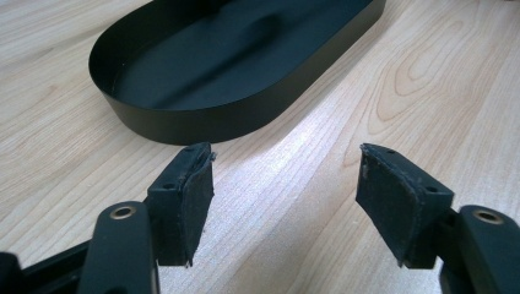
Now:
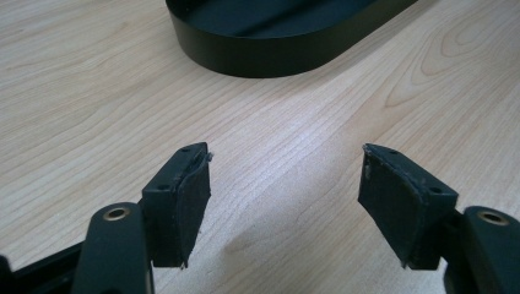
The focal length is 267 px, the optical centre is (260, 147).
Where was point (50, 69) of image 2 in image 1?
out of view
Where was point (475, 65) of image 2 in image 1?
[430, 103]
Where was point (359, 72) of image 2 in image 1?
[313, 125]
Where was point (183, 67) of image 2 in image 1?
[118, 139]
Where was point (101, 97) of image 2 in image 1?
[19, 190]
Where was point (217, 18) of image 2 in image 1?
[157, 72]
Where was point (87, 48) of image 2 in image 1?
[6, 123]
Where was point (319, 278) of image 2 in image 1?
out of view
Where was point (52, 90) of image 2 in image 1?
out of view
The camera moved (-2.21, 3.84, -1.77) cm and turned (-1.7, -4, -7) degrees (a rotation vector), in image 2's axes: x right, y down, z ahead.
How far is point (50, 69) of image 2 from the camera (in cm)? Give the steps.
In image 1: out of view, so can't triangulate
Depth ≈ 20.5 cm
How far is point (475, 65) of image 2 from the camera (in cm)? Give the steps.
In image 1: (430, 103)
Lens distortion: small
Corrected for the turn = (430, 103) rotated by (1.7, 4, 7) degrees = (463, 116)
Disparity in y = 116 - 65 = 51 px
Pixels from centre = 116 - 147 = -31 px
Depth = (focal length * move down - pixels from centre * move ahead) / disparity = (267 * 3.84 - (-31) * (-1.77)) / 51 = (1025.28 - 54.87) / 51 = 970.41 / 51 = 19.0 cm
